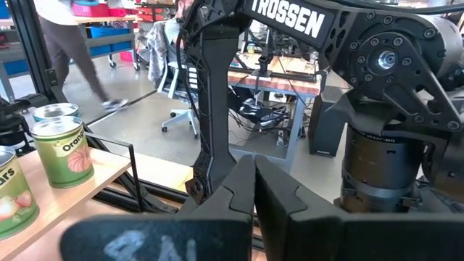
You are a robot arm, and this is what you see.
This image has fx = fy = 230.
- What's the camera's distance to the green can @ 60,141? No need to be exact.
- approx. 0.35 meters
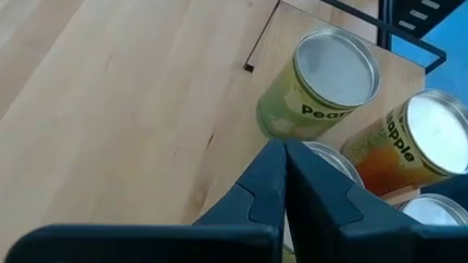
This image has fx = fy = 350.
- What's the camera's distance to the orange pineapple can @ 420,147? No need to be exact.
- approx. 0.24 meters
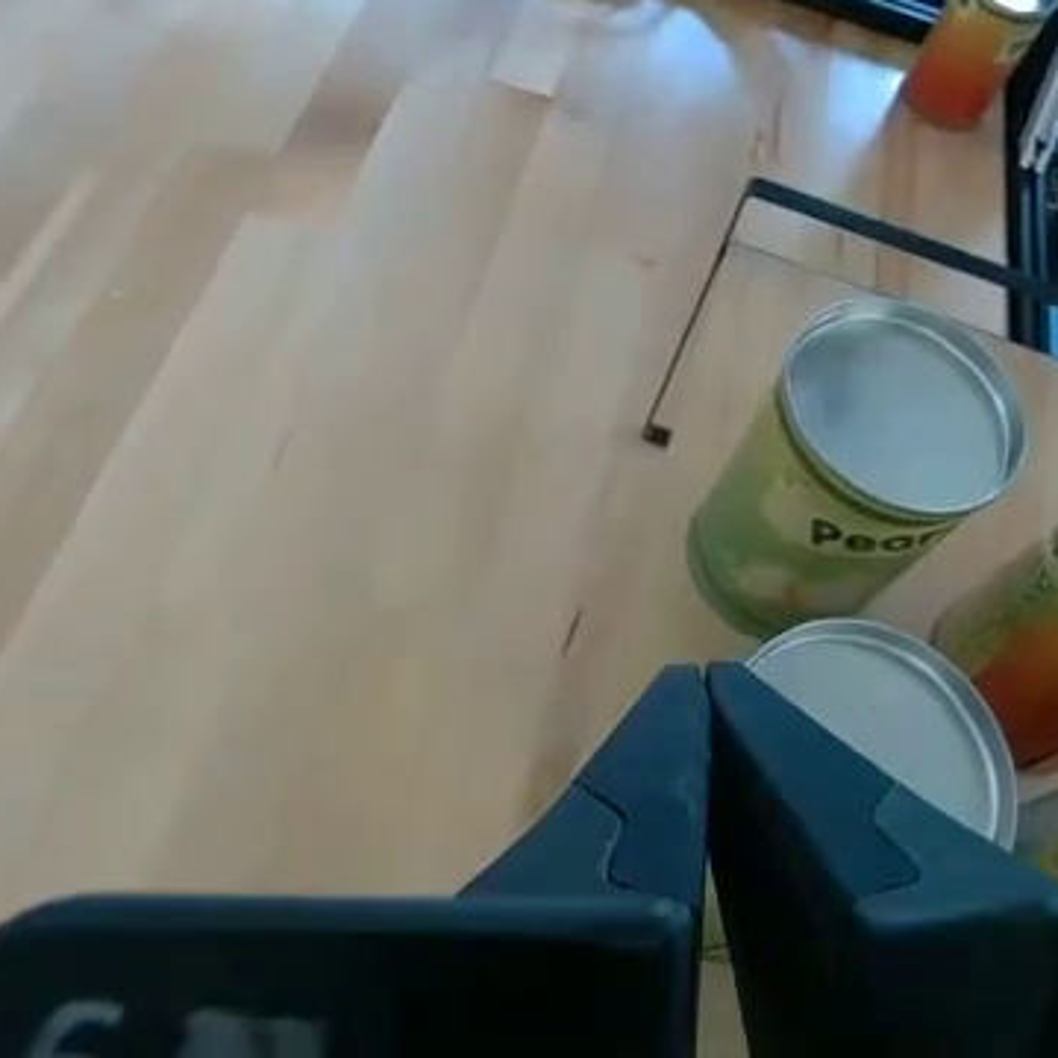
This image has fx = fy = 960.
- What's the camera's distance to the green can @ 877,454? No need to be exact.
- approx. 0.24 meters
